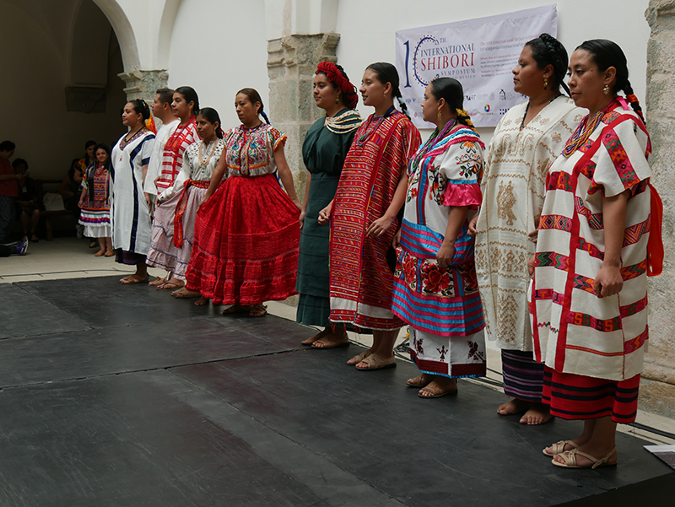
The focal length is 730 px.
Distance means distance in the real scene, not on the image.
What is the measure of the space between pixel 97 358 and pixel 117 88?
9377 mm

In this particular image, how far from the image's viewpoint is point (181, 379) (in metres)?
3.62

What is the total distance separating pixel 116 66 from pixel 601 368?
445 inches

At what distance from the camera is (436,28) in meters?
5.03

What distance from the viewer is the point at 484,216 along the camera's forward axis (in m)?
3.03

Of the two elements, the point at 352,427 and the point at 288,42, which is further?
the point at 288,42

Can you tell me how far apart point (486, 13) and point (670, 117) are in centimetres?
167

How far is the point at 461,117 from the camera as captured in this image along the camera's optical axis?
3273mm

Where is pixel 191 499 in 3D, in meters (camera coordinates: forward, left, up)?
(2.30, 0.46, -0.77)

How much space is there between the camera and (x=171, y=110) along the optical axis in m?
5.94

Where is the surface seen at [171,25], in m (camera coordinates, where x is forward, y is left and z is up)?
(8.44, 1.91, 2.62)

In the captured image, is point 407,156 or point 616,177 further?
point 407,156

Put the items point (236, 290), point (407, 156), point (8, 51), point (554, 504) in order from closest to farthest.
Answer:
point (554, 504) → point (407, 156) → point (236, 290) → point (8, 51)

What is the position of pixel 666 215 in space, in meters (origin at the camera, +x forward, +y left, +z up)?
(3.45, -1.55, 0.18)

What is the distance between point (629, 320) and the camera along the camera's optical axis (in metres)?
2.44

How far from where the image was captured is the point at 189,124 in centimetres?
573

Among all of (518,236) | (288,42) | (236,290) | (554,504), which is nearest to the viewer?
(554,504)

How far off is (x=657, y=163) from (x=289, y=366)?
6.83 ft

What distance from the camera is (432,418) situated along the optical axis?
3.09 m

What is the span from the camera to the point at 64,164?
39.0 ft

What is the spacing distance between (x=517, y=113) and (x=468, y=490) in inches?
59.4

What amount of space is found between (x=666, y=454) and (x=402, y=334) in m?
2.86

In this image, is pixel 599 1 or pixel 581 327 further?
pixel 599 1
